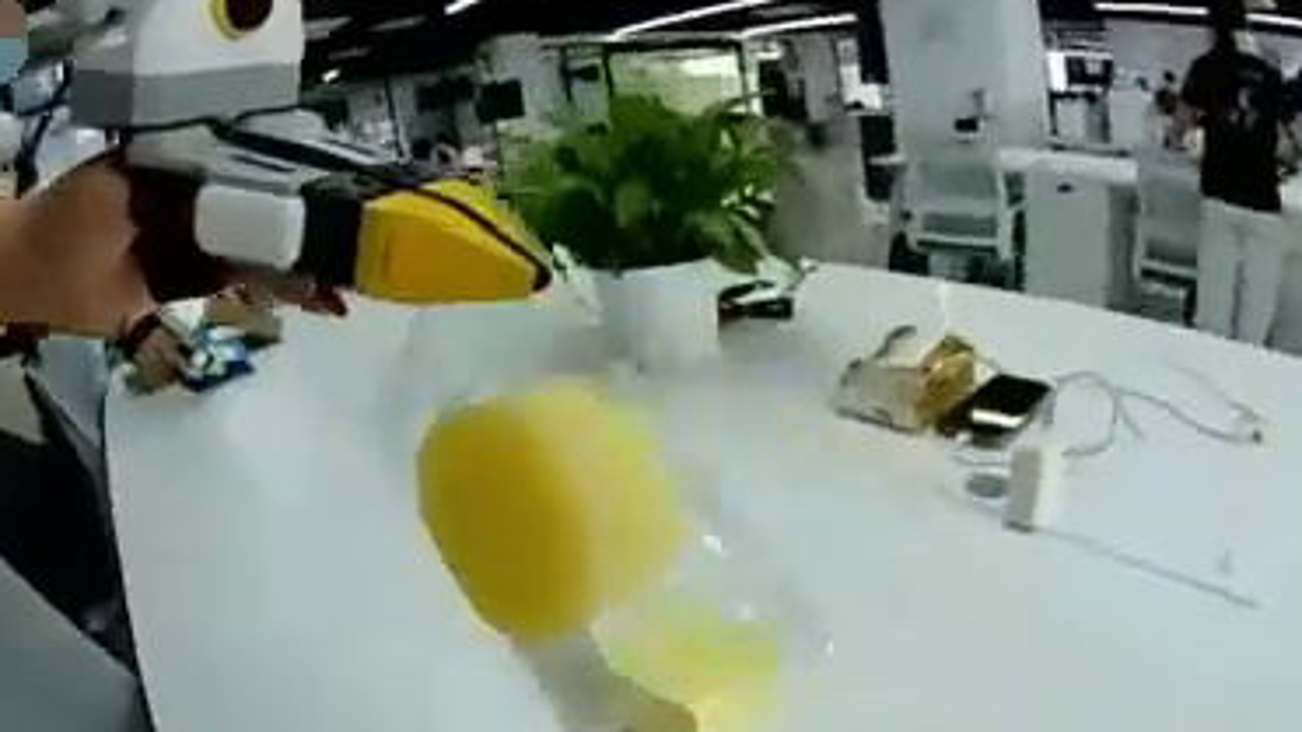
**Question:** In a depth visualization where nearer surfaces are drawn brighter, which would appear brighter, the round yellow silicone block at (547,495) or the potted plant at (649,190)?
A: the round yellow silicone block
B: the potted plant
**Answer:** A

**Question:** If a horizontal line sweeps down the photo from its top edge, which would it touch first, the round yellow silicone block at (547,495) or the potted plant at (649,190)?
A: the round yellow silicone block
B: the potted plant
**Answer:** B

**Question:** Sweeping a ruler's edge top-to-bottom across the picture, which object does it meet first, the potted plant at (649,190) or the round yellow silicone block at (547,495)?
A: the round yellow silicone block
B: the potted plant
**Answer:** B

**Question:** Should the photographer's focus distance for the potted plant at (649,190) be set farther or nearer compared with that for the round yellow silicone block at (547,495)?
A: farther
B: nearer
**Answer:** A

